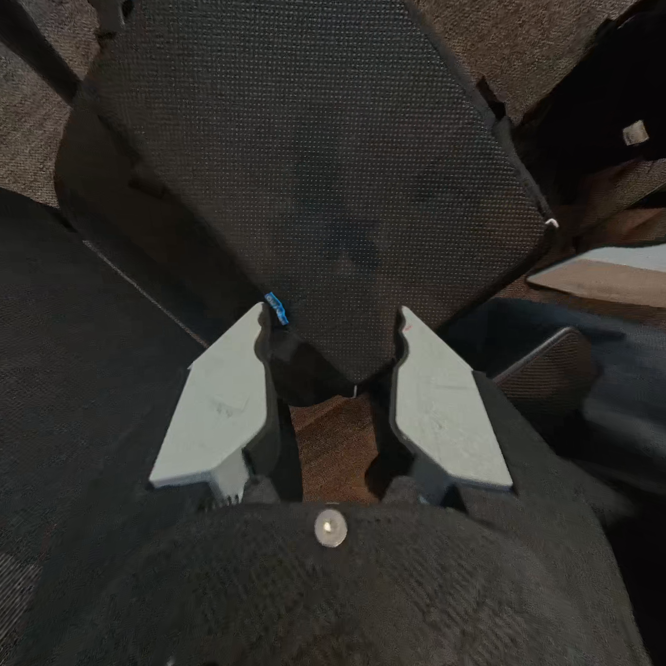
Okay, the surface at x=623, y=142 versus the surface at x=663, y=539: which one's closer to the camera?
(A) the surface at x=623, y=142
(B) the surface at x=663, y=539
B

Between the surface at x=663, y=539 and the surface at x=344, y=491, how far is it?
(A) 1104 mm
(B) 620 mm
A

Can you tell if the surface at x=48, y=403 is closer to the camera than the surface at x=630, y=200?
(A) No
(B) Yes
B

